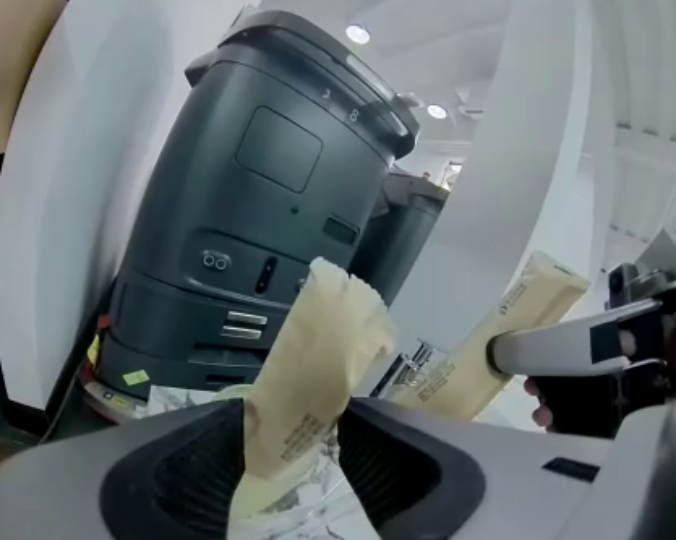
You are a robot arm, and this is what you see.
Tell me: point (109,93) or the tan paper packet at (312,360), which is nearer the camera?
The tan paper packet at (312,360) is nearer the lens.

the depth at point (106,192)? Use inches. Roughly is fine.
It's roughly 17 in from the lens.

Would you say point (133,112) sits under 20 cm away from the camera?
no

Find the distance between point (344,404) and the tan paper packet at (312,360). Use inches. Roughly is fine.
Close to 1 in.

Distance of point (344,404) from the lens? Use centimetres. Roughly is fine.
It's roughly 9 cm from the lens.

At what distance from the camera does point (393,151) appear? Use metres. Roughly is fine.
About 0.63 m from the camera.

